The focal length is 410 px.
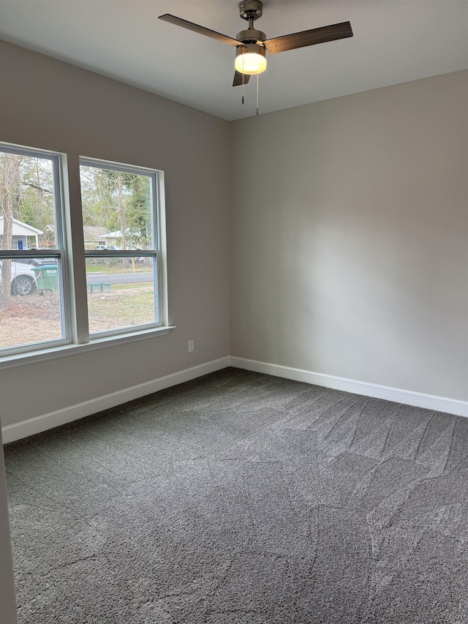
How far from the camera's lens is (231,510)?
2262mm

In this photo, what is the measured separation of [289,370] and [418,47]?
306cm

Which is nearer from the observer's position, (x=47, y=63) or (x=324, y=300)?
(x=47, y=63)

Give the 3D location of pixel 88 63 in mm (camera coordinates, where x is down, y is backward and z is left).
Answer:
(-1870, -3086, 1092)

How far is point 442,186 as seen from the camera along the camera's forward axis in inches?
135

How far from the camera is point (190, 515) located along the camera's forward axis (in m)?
2.22

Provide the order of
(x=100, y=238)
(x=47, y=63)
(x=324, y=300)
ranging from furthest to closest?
1. (x=324, y=300)
2. (x=100, y=238)
3. (x=47, y=63)

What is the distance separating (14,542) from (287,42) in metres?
2.95

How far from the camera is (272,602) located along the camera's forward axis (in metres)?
1.68

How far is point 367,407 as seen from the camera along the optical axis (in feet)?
12.2

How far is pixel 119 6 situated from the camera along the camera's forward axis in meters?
2.34

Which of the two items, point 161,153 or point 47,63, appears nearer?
point 47,63

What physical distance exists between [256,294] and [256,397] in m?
1.27

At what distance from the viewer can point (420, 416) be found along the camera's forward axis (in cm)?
350

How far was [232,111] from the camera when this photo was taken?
4262 millimetres

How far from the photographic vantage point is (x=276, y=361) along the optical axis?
4625 mm

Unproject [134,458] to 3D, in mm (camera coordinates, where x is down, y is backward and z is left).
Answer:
(1005, -2820, 681)

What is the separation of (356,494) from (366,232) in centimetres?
237

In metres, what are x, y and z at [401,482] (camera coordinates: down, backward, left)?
(1.05, -2.54, -1.04)

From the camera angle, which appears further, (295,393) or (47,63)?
(295,393)

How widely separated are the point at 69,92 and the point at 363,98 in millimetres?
2515

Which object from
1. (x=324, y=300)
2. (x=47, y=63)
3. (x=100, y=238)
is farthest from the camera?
(x=324, y=300)

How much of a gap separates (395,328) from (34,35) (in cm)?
357
